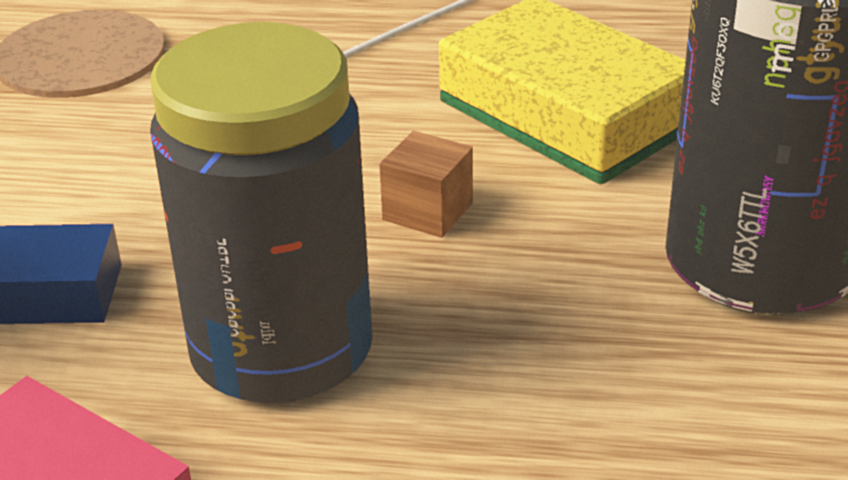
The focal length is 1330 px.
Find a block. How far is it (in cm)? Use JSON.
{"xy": [426, 183], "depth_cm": 53.9}
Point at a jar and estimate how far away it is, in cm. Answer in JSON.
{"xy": [264, 208], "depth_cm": 41.6}
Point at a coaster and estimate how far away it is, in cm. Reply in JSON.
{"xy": [79, 53], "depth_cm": 67.8}
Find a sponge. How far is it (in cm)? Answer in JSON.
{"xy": [564, 87], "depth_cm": 58.2}
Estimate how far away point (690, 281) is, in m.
0.511
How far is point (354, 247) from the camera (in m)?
0.450
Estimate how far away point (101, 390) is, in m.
0.482
